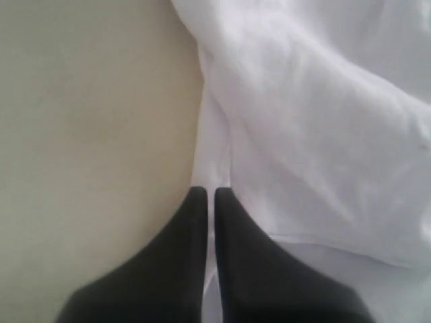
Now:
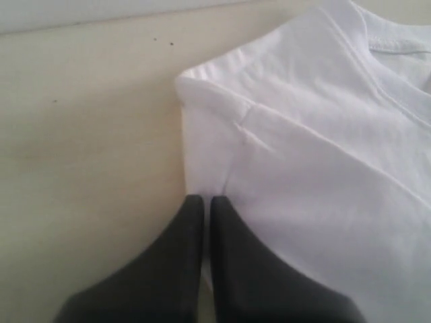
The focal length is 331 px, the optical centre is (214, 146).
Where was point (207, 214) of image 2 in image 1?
on the gripper
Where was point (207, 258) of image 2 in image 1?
on the gripper
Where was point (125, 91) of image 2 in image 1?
out of view
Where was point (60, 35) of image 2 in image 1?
out of view
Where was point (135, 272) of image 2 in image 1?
on the gripper
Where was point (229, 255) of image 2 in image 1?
on the gripper
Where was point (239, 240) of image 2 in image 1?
on the gripper
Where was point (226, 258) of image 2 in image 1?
on the gripper
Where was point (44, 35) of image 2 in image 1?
out of view
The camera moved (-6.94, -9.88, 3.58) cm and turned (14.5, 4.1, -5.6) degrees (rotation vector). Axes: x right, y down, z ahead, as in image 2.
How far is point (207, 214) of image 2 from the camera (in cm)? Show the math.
In image 1: it moves with the camera, so can't triangulate
Depth by eye: about 10.3 cm
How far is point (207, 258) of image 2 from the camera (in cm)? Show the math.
In image 1: it moves with the camera, so can't triangulate
Depth by eye: about 10.6 cm
